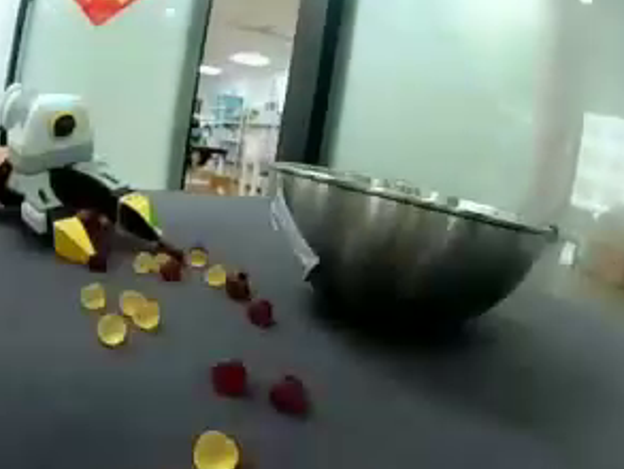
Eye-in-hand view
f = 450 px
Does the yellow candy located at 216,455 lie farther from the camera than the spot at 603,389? no
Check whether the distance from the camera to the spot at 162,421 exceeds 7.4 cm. yes
